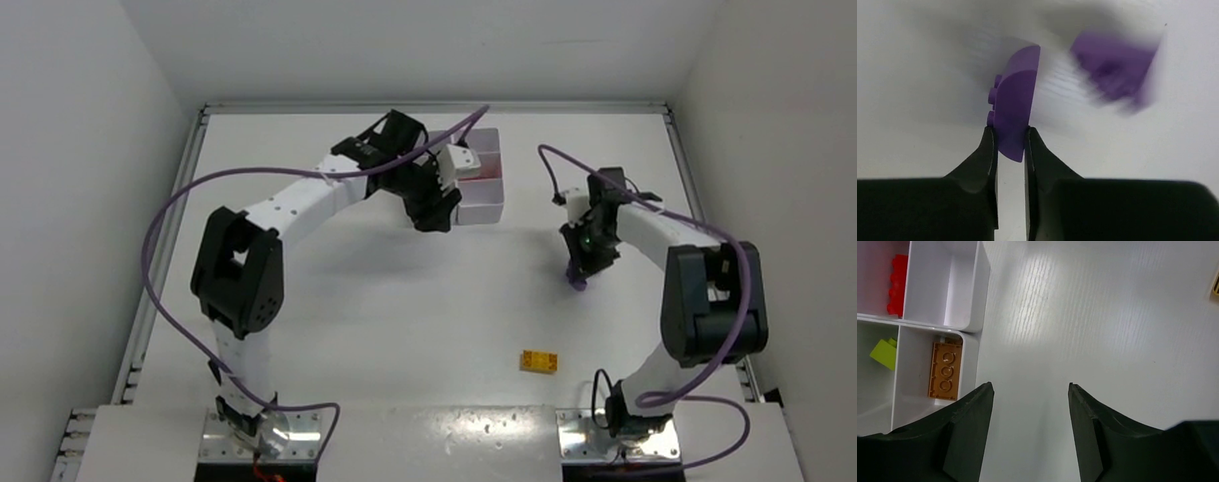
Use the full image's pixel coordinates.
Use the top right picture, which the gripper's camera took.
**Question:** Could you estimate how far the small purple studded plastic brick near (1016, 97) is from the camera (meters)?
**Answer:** Approximately 0.127 meters

